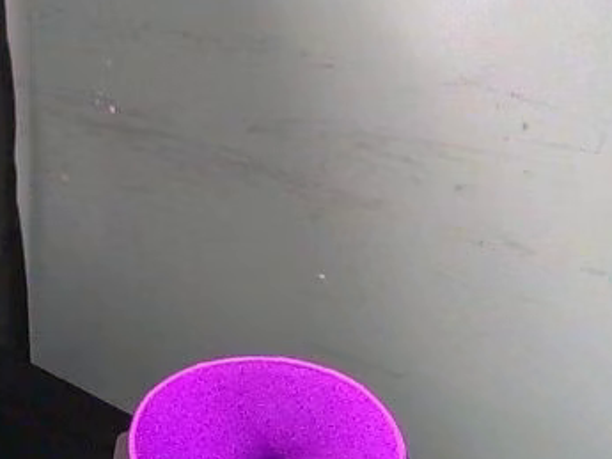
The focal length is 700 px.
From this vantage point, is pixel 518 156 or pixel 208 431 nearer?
pixel 208 431

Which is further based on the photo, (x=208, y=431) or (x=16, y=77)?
(x=16, y=77)

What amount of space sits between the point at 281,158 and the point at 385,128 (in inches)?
5.01

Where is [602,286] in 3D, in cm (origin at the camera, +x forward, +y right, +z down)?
(67.3, 26.5, 5.0)

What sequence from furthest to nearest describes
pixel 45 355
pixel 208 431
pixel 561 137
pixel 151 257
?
pixel 45 355, pixel 151 257, pixel 561 137, pixel 208 431

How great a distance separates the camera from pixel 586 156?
0.649 metres

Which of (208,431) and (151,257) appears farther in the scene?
(151,257)

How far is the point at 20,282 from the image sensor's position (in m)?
0.988

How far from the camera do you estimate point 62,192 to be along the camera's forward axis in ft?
3.131

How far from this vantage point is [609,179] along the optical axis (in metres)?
0.646

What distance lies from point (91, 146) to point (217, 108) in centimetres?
21.3

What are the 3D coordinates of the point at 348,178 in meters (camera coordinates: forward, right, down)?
(0.755, 0.044, -0.055)

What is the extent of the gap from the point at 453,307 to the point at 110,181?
0.463 m

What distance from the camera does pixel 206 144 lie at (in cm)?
82.5

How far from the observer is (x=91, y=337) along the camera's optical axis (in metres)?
1.007

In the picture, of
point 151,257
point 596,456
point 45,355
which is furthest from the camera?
point 45,355

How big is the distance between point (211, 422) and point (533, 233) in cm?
57.8

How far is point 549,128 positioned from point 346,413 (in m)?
0.556

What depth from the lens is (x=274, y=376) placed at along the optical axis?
6.31 inches

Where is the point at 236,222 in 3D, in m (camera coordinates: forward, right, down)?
(0.834, -0.084, -0.009)

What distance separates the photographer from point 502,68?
2.161 feet

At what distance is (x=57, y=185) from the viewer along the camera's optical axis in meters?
0.955

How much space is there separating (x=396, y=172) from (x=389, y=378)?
0.766 ft
